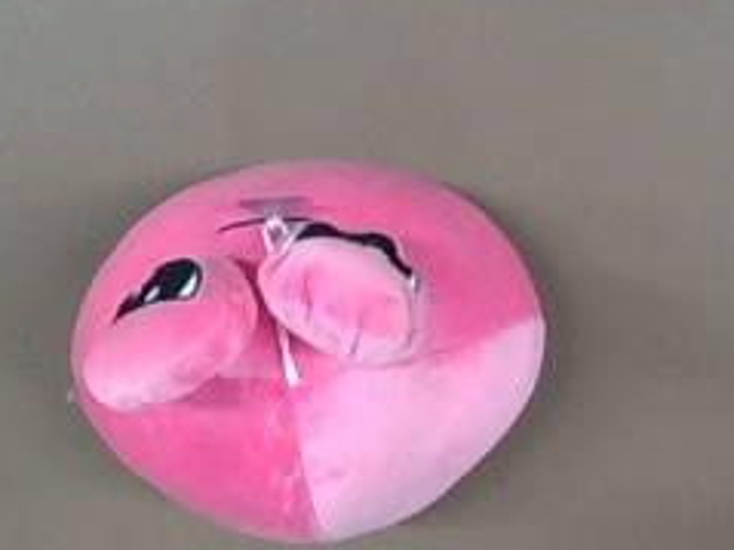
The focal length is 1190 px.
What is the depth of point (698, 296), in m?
0.541
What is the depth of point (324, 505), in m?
0.438
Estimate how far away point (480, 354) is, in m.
0.443
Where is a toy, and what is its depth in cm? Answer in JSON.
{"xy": [305, 345], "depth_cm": 40.2}
